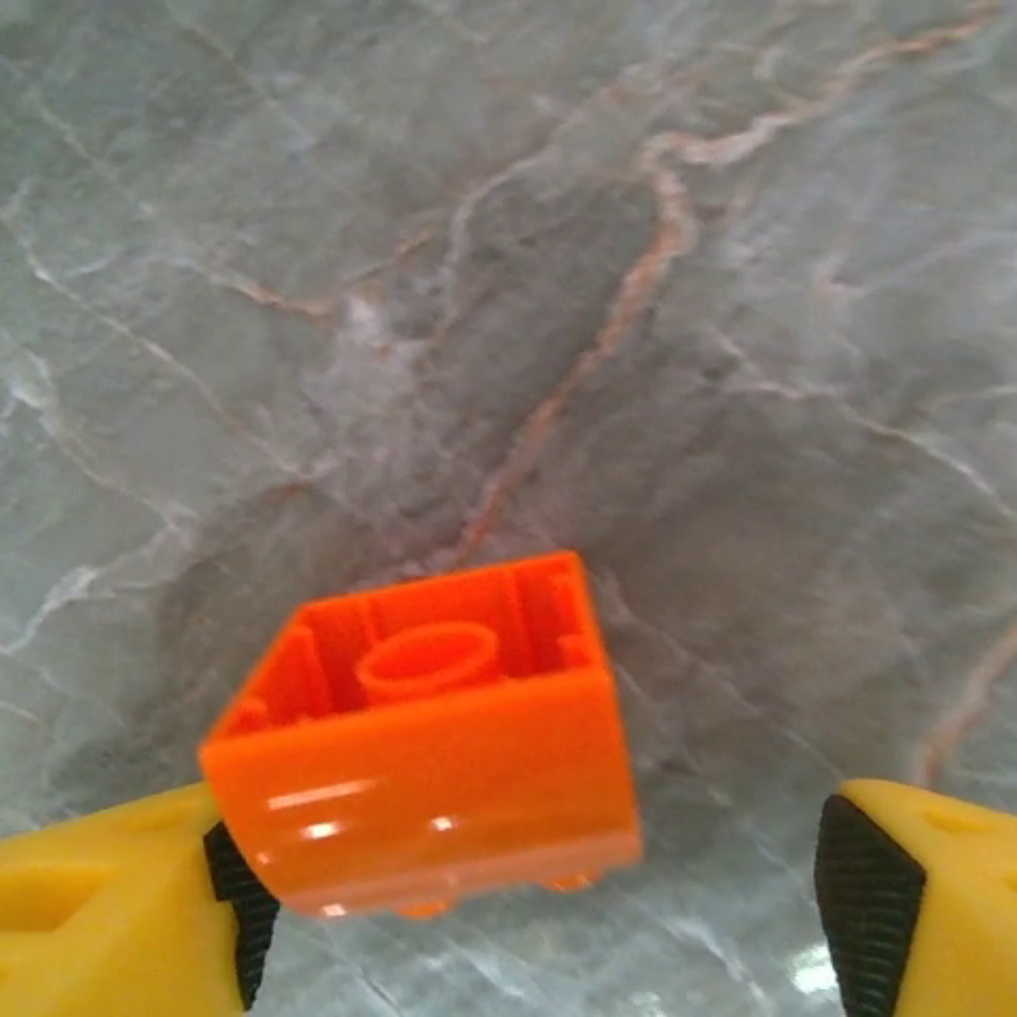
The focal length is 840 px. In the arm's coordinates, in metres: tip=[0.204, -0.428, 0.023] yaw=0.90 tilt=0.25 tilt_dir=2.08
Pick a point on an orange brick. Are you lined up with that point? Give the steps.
Orange brick: pixel (429, 738)
Spot straight below the gripper: (547, 794)
Gap right in the image ≈ -0.011 m
Gap up in the image ≈ 0.024 m
Image right, in the arm's axes = (cos(yaw), sin(yaw)) = (cos(0.90), sin(0.90)) = (0.622, 0.783)
Image up, in the arm's axes = (-sin(yaw), cos(yaw)) = (-0.783, 0.622)
Move = gap right · image right + gap up · image up = -0.011 · (0.622, 0.783) + 0.024 · (-0.783, 0.622) = (-0.026, 0.006) m
New position = tip + move = (0.204, -0.428) + (-0.026, 0.006) = (0.178, -0.422) m
Distance to move = √((-0.026)² + 0.006²) = 0.027 m
Lined up (within 0.02 m)? 0.027 ≥ 0.02, so no
